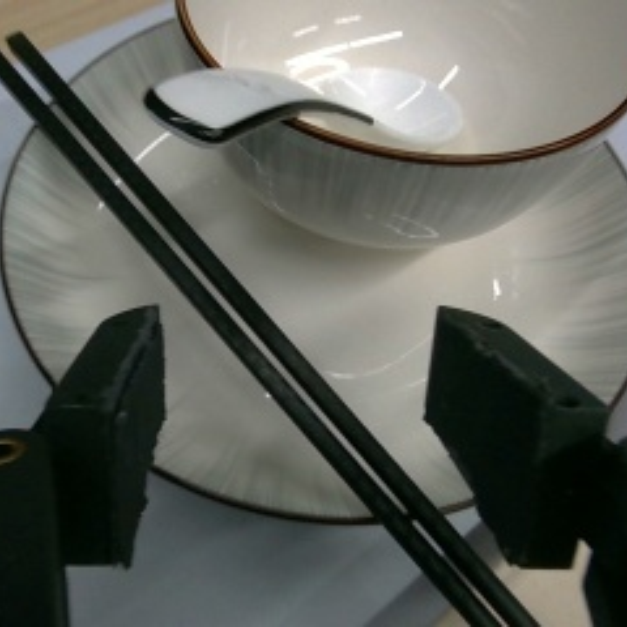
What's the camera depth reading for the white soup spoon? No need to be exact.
93 millimeters
